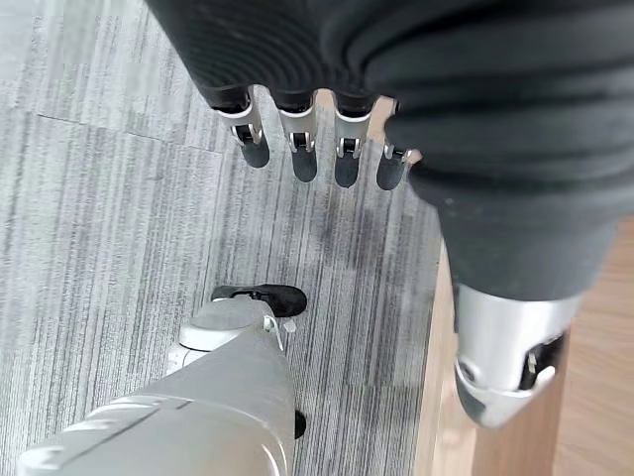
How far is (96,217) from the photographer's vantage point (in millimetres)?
563

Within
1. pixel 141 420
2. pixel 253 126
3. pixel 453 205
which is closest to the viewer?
pixel 453 205

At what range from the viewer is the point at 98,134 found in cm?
56.4

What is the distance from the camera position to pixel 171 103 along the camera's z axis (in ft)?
1.95

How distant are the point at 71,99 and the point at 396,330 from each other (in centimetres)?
77.7

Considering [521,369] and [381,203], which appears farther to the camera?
[381,203]

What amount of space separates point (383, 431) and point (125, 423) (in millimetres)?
701

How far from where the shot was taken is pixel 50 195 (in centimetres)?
54.6

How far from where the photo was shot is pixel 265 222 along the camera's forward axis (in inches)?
24.91

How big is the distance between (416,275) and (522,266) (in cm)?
68.7

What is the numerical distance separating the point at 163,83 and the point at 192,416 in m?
0.65

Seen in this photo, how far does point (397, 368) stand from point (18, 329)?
72.8 centimetres

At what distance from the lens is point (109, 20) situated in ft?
1.87

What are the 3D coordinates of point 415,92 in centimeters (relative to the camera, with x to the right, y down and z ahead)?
(1.7, -3.0, 5.7)

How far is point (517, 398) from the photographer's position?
0.262ft

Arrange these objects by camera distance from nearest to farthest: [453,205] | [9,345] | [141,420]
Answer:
[453,205]
[141,420]
[9,345]

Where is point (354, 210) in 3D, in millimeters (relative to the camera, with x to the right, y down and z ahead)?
(65, -99, 681)

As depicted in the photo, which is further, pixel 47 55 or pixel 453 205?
pixel 47 55

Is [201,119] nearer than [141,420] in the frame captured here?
No

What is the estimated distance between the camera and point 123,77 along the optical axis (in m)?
0.57

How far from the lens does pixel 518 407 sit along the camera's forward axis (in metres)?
0.08

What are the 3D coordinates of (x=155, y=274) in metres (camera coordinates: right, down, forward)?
(-0.317, 0.035, 0.585)

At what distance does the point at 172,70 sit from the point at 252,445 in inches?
26.85
